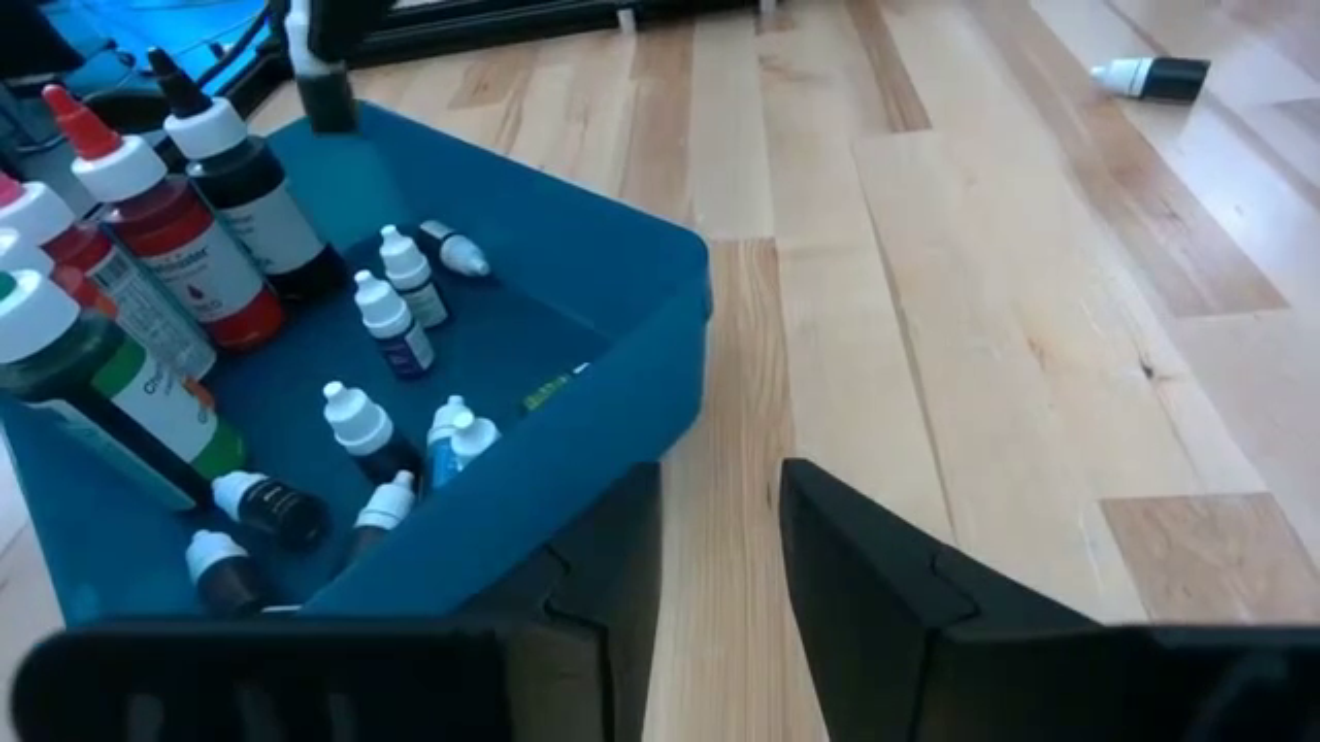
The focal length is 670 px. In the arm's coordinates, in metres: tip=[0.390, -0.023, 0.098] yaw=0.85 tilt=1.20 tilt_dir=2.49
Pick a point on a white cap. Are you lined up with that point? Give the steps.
White cap: at (38, 310)
Going straight down, the gripper lands at: (766, 730)
Gap right in the picture ≈ -0.200 m
Gap up in the picture ≈ 0.090 m
Picture right, in the arm's axes = (cos(yaw), sin(yaw)) = (cos(0.85), sin(0.85)) = (0.660, 0.751)
Picture up, in the arm's axes = (-sin(yaw), cos(yaw)) = (-0.751, 0.660)
Move = gap right · picture right + gap up · picture up = -0.200 · (0.660, 0.751) + 0.090 · (-0.751, 0.660) = (-0.200, -0.091) m
Target = tip + move = (0.390, -0.023) + (-0.200, -0.091) = (0.190, -0.114) m
Length of the move = √((-0.200)² + (-0.091)²) = 0.220 m
Lined up (within 0.02 m)? 0.220 ≥ 0.02, so no
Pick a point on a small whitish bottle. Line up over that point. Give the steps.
Small whitish bottle: at (409, 277)
Going straight down, the gripper lands at: (766, 730)
Gap right in the picture ≈ -0.131 m
Gap up in the picture ≈ 0.174 m
Picture right, in the arm's axes = (cos(yaw), sin(yaw)) = (cos(0.85), sin(0.85)) = (0.660, 0.751)
Picture up, in the arm's axes = (-sin(yaw), cos(yaw)) = (-0.751, 0.660)
Move = gap right · picture right + gap up · picture up = -0.131 · (0.660, 0.751) + 0.174 · (-0.751, 0.660) = (-0.217, 0.016) m
Target = tip + move = (0.390, -0.023) + (-0.217, 0.016) = (0.173, -0.007) m
Length of the move = √((-0.217)² + 0.016²) = 0.218 m
Lined up already (within 0.02 m)? 0.218 ≥ 0.02, so no
